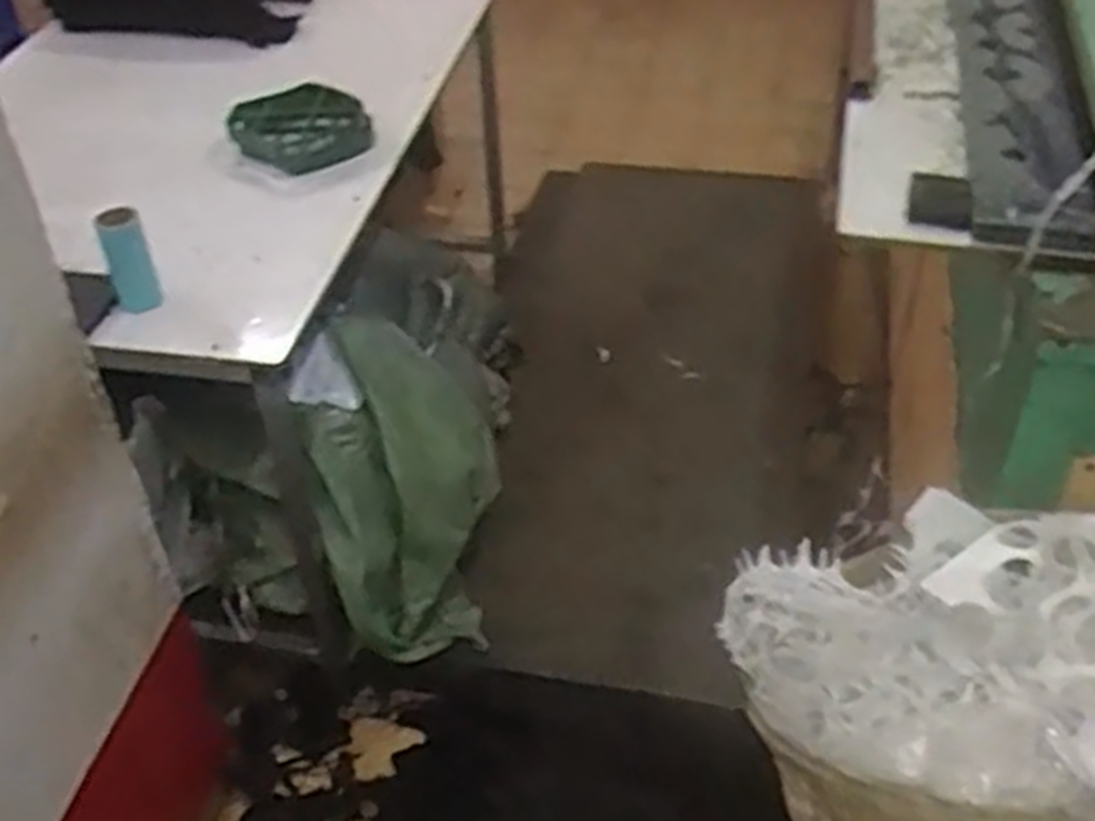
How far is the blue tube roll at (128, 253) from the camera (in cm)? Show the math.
Opposite edges: (112, 207), (144, 311)
Actual span ≈ 14.4 cm
Apparent span = √((144 − 112)² + (311 − 207)²) = 109 px
Focal length ≈ 1170 px
Distance from the camera = focal length × actual span ÷ apparent span = 1170 × 14.4 ÷ 109 = 154.6 cm
